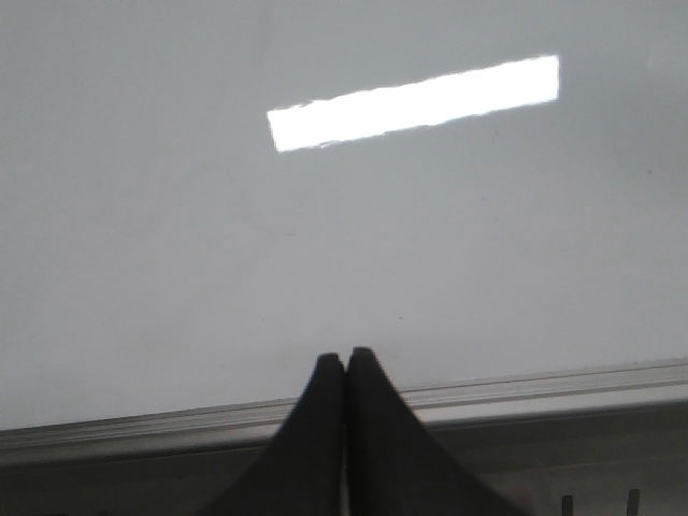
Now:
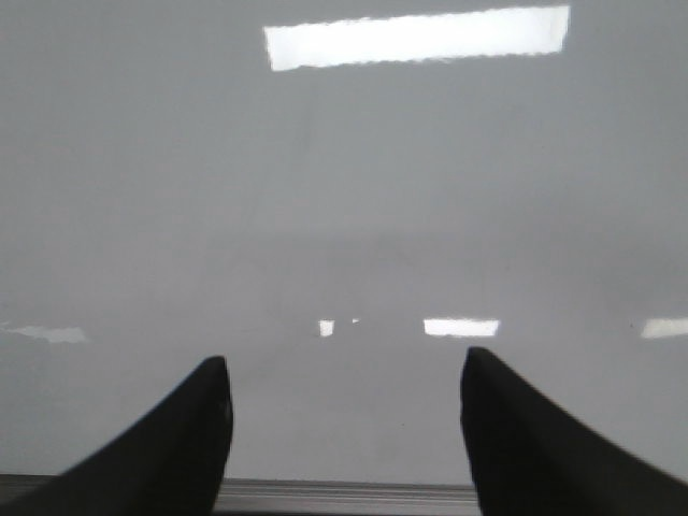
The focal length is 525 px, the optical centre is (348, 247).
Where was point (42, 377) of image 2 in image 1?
out of view
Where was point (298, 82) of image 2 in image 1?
out of view
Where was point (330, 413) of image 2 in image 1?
[318, 317]
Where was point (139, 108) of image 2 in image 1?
[98, 32]
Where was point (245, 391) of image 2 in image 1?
[221, 305]
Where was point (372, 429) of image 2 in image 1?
[368, 330]
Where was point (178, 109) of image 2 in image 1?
[137, 27]
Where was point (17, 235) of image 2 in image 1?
out of view
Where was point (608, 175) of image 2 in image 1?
[593, 23]
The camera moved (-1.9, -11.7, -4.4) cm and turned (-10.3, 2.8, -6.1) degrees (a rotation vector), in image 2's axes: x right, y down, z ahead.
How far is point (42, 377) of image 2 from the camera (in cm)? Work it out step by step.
Same point in image 1: out of view, so can't triangulate
Depth by eye ~ 33.2 cm
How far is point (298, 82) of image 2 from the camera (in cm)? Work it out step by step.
Same point in image 1: out of view, so can't triangulate
Depth by eye ~ 32.7 cm
